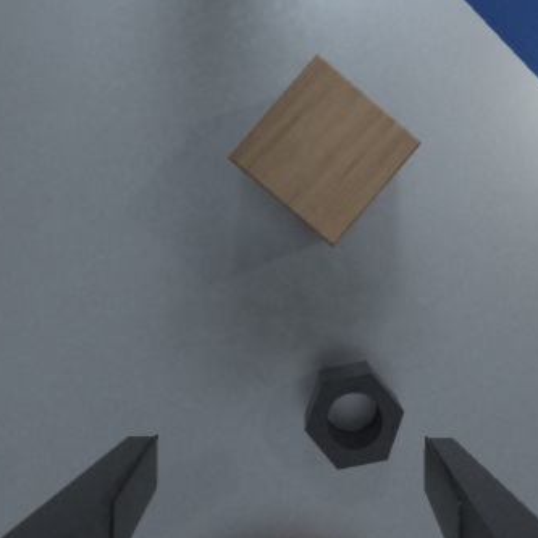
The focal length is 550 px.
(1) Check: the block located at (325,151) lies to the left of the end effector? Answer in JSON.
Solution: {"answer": false}
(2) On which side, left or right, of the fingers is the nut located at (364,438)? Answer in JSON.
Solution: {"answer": "right"}
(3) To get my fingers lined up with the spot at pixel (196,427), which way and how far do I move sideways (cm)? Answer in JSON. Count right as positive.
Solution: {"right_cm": -3.9}
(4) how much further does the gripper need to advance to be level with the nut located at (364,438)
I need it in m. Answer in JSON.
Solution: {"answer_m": 0.054}
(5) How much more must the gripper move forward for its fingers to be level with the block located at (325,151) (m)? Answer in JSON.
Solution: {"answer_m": 0.020}
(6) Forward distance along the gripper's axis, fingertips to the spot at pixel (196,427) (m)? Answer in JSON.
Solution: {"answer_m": 0.063}
